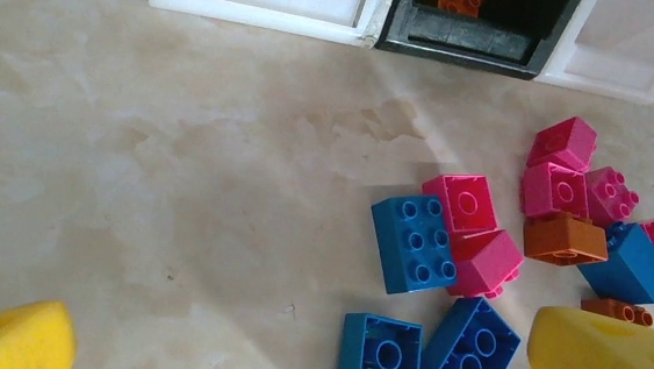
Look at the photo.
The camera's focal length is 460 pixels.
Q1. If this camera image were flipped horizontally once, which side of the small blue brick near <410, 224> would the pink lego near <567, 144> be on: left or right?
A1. Left.

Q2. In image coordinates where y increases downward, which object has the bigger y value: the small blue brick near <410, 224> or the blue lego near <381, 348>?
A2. The blue lego.

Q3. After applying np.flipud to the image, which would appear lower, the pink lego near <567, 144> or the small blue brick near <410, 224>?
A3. The pink lego.

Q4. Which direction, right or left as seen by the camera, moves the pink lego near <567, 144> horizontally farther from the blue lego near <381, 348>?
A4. Right.

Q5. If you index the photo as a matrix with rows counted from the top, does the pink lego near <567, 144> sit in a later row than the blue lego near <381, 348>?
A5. No.

